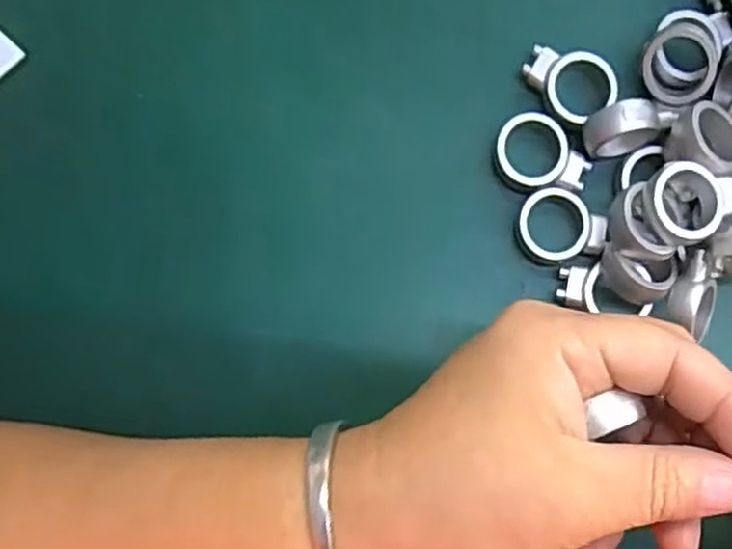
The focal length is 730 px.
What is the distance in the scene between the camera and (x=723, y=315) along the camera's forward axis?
25.0 centimetres

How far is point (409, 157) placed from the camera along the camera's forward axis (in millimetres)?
269

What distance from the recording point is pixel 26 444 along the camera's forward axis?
217 mm

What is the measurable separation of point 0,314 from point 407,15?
6.67 inches

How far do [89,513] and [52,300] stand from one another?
0.10 m

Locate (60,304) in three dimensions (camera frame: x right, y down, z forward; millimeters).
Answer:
(-96, 13, 277)

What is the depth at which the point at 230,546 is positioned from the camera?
18.9 cm

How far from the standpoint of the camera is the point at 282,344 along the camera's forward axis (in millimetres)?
267

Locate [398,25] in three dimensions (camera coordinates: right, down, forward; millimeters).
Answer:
(15, -86, 276)

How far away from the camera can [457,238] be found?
0.870 feet

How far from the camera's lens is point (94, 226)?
278 millimetres

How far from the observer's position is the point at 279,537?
7.35 inches

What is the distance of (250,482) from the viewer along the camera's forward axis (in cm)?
19.3

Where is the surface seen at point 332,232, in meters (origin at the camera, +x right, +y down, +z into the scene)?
(-0.008, -0.013, 0.269)

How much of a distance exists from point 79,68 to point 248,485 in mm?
159
